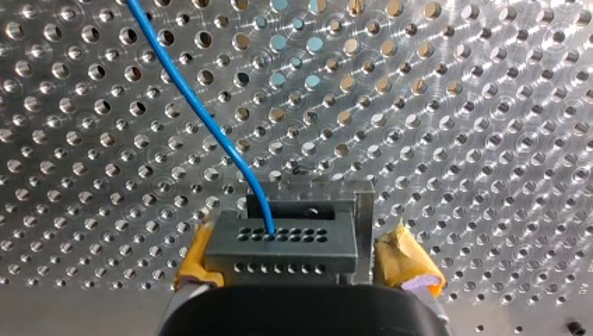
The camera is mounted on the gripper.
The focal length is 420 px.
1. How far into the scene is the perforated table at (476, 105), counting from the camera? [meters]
0.245
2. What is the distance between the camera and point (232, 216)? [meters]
0.128
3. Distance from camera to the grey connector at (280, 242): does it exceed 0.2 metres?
no
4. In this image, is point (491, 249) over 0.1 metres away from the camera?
yes
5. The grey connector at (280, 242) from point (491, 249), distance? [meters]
0.228
